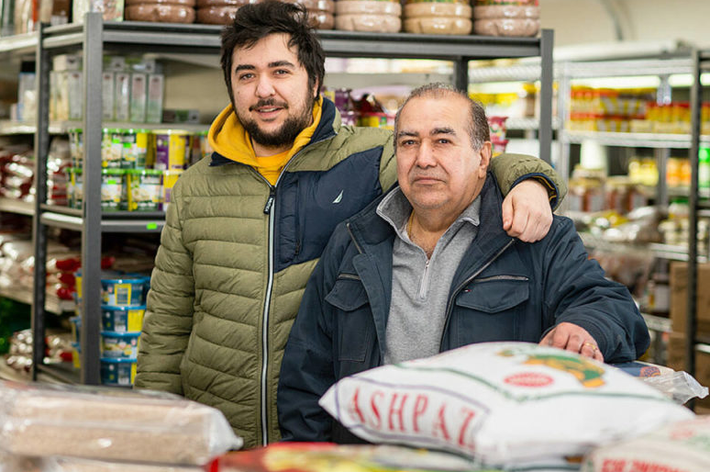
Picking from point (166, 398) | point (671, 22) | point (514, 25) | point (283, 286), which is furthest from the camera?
point (671, 22)

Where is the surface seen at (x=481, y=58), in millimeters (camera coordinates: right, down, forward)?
(472, -663, 3930)

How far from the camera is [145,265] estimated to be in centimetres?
402

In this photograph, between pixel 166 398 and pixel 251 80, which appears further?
pixel 251 80

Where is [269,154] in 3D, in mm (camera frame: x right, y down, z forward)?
(-222, -210, 2734)

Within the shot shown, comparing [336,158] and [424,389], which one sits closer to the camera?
[424,389]

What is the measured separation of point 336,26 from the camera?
373 cm

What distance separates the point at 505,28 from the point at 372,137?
117 cm

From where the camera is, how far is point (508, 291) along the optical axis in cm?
215

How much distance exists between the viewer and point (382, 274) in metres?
2.23

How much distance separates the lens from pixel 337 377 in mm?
2346

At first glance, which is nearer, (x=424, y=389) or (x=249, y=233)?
(x=424, y=389)

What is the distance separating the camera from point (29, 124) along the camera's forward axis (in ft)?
14.8

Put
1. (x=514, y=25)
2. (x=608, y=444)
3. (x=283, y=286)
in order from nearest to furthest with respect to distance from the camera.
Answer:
(x=608, y=444), (x=283, y=286), (x=514, y=25)

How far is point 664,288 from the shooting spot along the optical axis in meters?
6.70

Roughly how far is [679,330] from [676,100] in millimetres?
3938

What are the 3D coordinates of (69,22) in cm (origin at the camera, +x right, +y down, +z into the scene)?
(-112, -84, 413)

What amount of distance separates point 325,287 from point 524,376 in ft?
3.17

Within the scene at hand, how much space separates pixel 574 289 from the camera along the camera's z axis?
7.08ft

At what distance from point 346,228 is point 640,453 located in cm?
114

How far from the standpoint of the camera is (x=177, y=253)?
280 cm

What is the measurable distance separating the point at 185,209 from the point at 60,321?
7.18ft

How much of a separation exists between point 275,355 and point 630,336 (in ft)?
2.99
